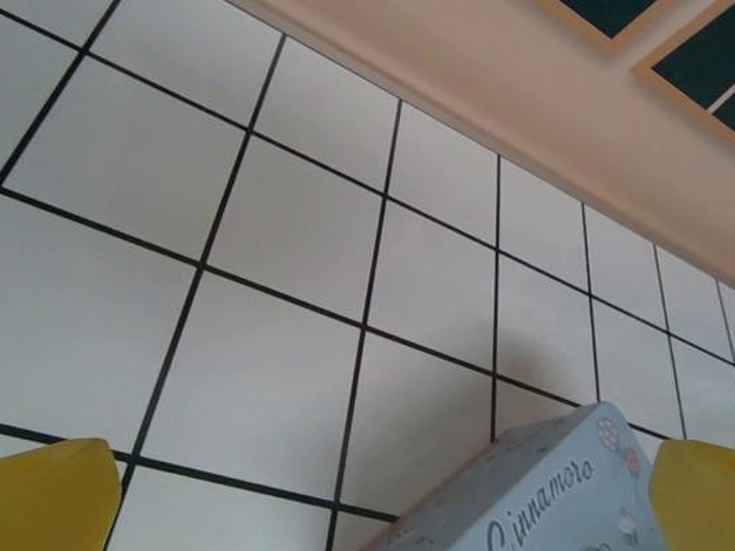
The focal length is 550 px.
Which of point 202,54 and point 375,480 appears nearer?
point 375,480

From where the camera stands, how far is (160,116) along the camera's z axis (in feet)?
1.024

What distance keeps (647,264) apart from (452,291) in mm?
251

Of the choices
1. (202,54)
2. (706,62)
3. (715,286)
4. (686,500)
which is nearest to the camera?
(686,500)

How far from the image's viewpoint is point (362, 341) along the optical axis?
1.048ft

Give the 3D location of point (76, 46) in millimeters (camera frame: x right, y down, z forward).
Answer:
(-163, -129, 303)

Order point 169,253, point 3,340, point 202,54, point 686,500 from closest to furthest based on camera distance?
point 686,500 < point 3,340 < point 169,253 < point 202,54

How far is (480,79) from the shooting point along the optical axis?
1.455 feet

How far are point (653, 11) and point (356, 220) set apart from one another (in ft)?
0.854

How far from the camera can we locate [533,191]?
1.519ft

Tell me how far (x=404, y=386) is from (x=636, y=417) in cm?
21.3

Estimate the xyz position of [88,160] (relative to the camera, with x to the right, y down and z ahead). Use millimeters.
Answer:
(-144, -60, 281)

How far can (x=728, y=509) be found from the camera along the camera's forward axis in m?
0.074

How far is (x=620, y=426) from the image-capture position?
0.287 m

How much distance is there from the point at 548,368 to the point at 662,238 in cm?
25.8

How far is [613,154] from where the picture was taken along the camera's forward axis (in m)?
0.491

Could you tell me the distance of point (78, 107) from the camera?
11.38 inches

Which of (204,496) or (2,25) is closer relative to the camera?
(204,496)

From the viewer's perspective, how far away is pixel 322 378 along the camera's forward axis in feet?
0.976

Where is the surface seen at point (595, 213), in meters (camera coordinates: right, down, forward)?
(0.211, -0.057, 0.497)

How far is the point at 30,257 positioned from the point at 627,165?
479mm

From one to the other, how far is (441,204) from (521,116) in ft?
0.448
